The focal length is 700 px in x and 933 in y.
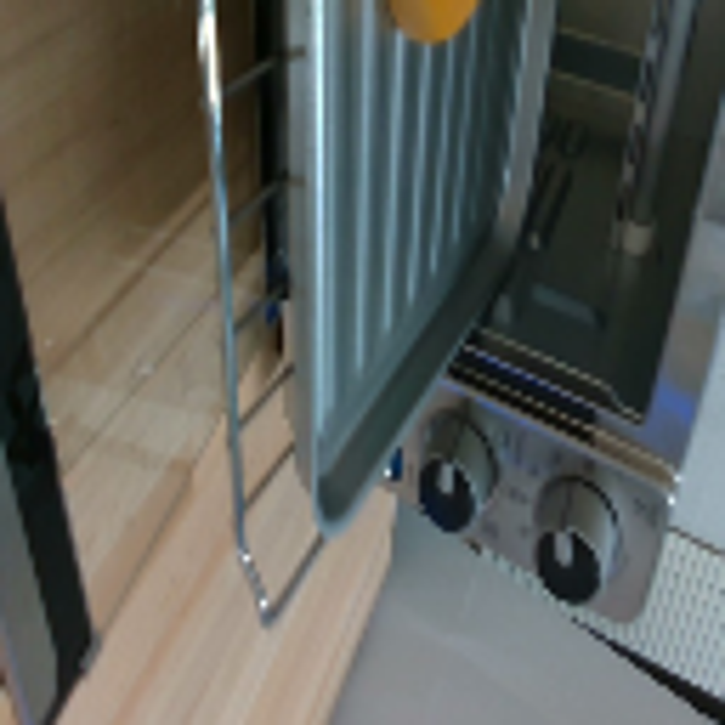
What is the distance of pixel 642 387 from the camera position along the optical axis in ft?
1.049

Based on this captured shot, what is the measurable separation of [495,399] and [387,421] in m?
0.076

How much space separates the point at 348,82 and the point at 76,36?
0.268ft

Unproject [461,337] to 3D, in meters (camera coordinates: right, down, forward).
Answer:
(0.045, -0.008, 0.319)

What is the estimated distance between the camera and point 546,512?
1.069 ft

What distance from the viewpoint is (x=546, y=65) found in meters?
0.342

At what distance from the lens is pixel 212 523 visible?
0.380 metres

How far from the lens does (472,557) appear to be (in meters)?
0.786

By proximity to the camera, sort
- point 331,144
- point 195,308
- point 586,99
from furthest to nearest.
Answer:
point 586,99 → point 195,308 → point 331,144

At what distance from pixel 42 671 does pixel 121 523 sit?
0.275ft

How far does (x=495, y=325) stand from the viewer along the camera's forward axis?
346 mm

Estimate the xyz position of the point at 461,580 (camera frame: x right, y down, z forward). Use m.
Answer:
(0.108, 0.181, 0.770)

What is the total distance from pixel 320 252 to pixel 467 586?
61.6cm

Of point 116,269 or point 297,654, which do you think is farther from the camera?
point 297,654

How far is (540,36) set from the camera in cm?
33.8

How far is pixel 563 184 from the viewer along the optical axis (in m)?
0.402

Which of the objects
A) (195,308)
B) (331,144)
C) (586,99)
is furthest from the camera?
(586,99)

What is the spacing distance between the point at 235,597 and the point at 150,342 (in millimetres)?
182

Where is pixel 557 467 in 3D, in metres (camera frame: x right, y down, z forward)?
(0.091, 0.037, 0.329)

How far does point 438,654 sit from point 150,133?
57.2cm

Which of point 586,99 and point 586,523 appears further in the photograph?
point 586,99

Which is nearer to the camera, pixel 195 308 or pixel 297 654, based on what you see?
pixel 195 308

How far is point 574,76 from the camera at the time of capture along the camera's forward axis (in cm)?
44.1
